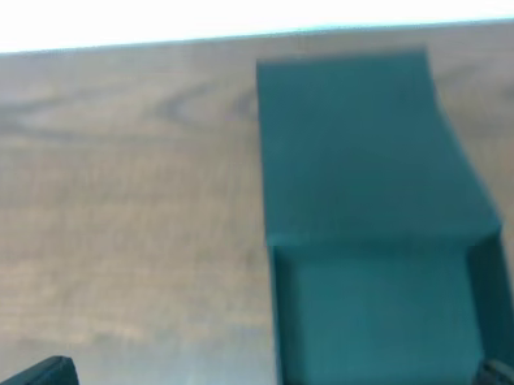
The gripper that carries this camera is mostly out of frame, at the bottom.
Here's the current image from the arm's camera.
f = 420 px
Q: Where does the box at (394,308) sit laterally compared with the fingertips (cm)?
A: 12.3 right
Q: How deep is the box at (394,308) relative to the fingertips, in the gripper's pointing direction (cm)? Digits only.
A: 26.8
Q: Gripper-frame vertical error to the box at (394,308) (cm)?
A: 17.9 down
